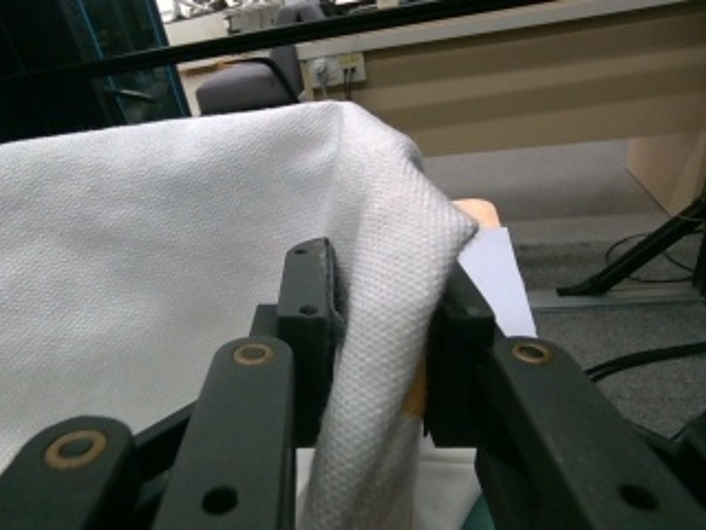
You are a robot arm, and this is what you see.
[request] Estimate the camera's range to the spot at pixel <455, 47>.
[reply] 1.37 metres
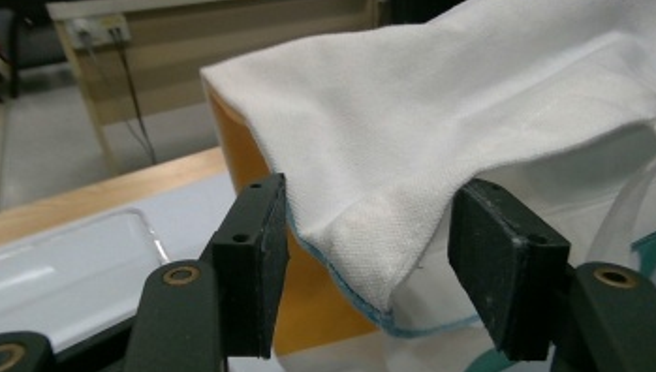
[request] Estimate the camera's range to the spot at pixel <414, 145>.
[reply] 0.14 metres
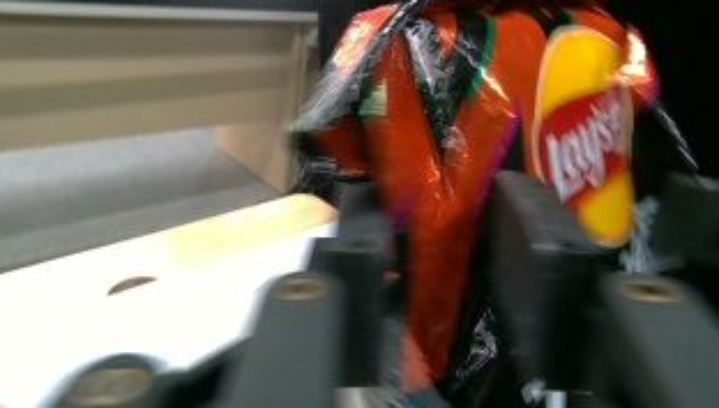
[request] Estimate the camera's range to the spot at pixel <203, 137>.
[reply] 2.45 metres
